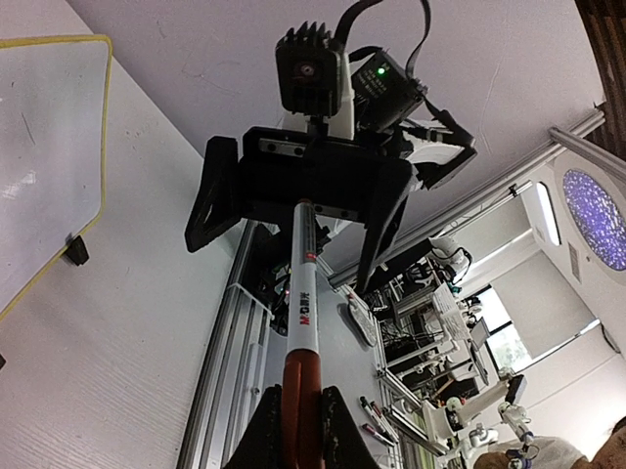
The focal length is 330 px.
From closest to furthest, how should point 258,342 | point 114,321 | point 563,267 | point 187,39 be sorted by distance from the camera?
1. point 114,321
2. point 258,342
3. point 187,39
4. point 563,267

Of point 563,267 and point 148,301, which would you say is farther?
point 563,267

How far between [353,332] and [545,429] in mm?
4879

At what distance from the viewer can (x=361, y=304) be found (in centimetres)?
106.5

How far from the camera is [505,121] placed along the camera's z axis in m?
0.655

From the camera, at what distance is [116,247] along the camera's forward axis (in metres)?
0.378

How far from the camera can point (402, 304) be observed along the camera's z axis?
255.8cm

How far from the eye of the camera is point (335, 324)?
30.76 inches

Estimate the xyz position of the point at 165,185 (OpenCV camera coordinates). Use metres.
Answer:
(-0.239, -0.074, 0.535)

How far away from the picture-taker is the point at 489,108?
0.641 meters

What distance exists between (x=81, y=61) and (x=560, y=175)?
412.2 centimetres

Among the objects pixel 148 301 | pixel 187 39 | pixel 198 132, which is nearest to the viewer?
pixel 148 301

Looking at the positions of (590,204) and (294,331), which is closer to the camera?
(294,331)

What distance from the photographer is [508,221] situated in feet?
15.824

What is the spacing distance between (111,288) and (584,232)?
433.5 cm

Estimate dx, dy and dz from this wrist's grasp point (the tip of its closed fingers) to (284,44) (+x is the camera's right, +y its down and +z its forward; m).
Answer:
(-0.011, -0.148, 0.061)

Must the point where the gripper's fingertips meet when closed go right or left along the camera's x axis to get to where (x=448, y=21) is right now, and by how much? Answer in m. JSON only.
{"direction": "right", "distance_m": 0.291}

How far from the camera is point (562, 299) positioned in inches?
166.87

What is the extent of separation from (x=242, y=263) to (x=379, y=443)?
504mm

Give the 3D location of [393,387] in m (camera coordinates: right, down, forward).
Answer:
(0.250, 0.448, 0.843)

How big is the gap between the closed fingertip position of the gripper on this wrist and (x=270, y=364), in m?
0.438

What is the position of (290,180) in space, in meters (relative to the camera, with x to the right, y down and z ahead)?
(-0.010, -0.035, 0.237)

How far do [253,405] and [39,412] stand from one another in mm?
281

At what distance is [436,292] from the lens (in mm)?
1851

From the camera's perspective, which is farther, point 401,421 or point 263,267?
point 401,421

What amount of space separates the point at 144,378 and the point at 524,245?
240.32 inches

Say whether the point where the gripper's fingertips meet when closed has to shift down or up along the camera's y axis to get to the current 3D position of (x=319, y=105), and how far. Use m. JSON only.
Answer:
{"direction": "up", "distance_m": 0.124}
